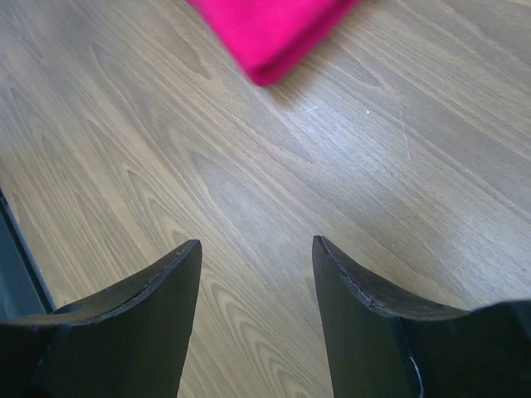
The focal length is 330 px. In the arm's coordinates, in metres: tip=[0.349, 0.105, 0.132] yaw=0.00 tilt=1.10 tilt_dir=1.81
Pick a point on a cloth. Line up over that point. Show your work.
Cloth: pixel (268, 35)
Where the gripper would land: (322, 249)
Offset right in the image ≈ -0.025 m
Offset up in the image ≈ 0.163 m
Image right, in the arm's axes = (cos(yaw), sin(yaw)) = (cos(0.00), sin(0.00)) = (1.000, 0.000)
Image up, in the arm's axes = (-sin(yaw), cos(yaw)) = (0.000, 1.000)
Move = offset right × image right + offset up × image up = -0.025 × (1.000, 0.000) + 0.163 × (0.000, 1.000) = (-0.025, 0.163) m
New position = tip + move = (0.349, 0.105) + (-0.025, 0.163) = (0.324, 0.268) m
Length of the move = √((-0.025)² + 0.163²) = 0.165 m
Lined up to begin with (within 0.02 m)? 0.165 ≥ 0.02, so no
